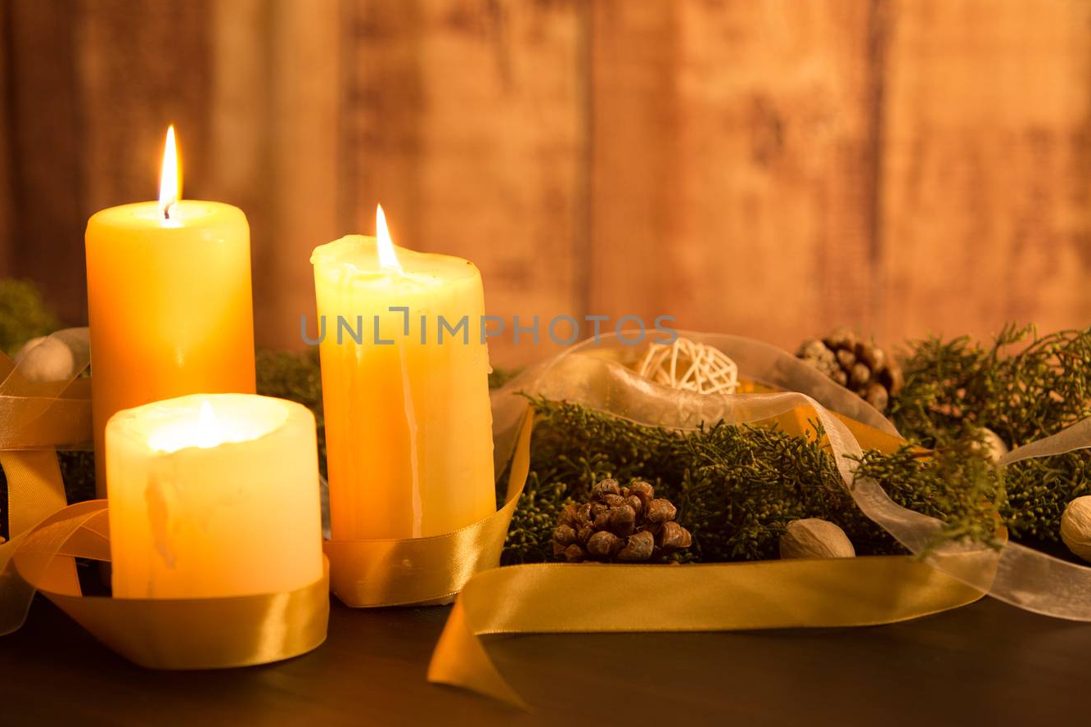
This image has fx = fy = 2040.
**Question:** Report the point-to-point distance between the gold satin ribbon located at (687, 592) and the pine cone located at (619, 526).
A: 0.021 metres B: 0.040 metres C: 0.011 metres
**Answer:** B

**Question:** Need to know how long the lit candle located at (167, 300) is before moving on.
A: 0.327 metres B: 0.129 metres C: 0.205 metres
**Answer:** B

**Question:** What's the span of the pine cone located at (619, 526) along its longest direction?
A: 0.045 metres B: 0.081 metres C: 0.025 metres
**Answer:** A

**Question:** Looking at the picture, what's the actual width of the short wide candle located at (213, 498)?
A: 0.035 metres B: 0.068 metres
**Answer:** B

**Question:** Measure the width of the gold ribbon around candle located at (425, 555) from the image.
A: 0.023 metres B: 0.012 metres C: 0.006 metres D: 0.046 metres
**Answer:** A

**Question:** Looking at the looped gold ribbon located at (169, 618), how wide is it?
A: 0.007 metres B: 0.012 metres C: 0.004 metres D: 0.023 metres
**Answer:** D

**Question:** Hey, how wide's the lit candle located at (167, 300)?
A: 0.557 metres B: 0.260 metres C: 0.122 metres D: 0.057 metres
**Answer:** D

**Question:** How far away from the viewer does the pine cone located at (619, 526) sit?
A: 0.440 metres B: 0.716 metres C: 0.166 metres D: 0.271 metres
**Answer:** B

